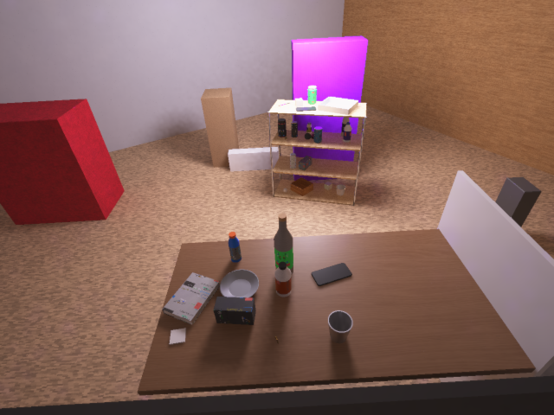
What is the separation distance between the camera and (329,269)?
1.307 metres

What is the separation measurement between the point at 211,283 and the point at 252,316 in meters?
0.253

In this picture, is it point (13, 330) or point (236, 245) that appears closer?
point (236, 245)

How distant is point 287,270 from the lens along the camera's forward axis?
3.809ft

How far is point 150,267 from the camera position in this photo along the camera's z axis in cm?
226.2

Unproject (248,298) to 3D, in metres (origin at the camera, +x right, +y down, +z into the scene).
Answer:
(-0.102, 0.331, 1.118)

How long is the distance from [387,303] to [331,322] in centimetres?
25.2

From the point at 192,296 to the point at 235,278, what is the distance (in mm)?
185

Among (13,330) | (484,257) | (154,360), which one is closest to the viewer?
(154,360)

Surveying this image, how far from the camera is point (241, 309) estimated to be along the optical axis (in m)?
1.081

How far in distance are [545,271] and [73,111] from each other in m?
2.915

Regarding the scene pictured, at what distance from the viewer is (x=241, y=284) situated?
127.0cm

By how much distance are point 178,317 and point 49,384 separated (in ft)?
3.586

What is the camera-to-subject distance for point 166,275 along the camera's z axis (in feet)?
7.203

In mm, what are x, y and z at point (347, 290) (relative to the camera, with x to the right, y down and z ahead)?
(281, 329, 1228)

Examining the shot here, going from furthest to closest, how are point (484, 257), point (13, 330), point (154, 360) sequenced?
point (13, 330), point (484, 257), point (154, 360)

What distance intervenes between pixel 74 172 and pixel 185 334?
78.33 inches

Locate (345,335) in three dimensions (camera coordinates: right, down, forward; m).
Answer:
(0.227, 0.424, 1.017)

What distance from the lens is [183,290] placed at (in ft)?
4.035

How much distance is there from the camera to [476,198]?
1200mm

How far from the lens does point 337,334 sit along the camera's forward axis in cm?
100.6

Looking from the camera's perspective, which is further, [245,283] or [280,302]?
[245,283]
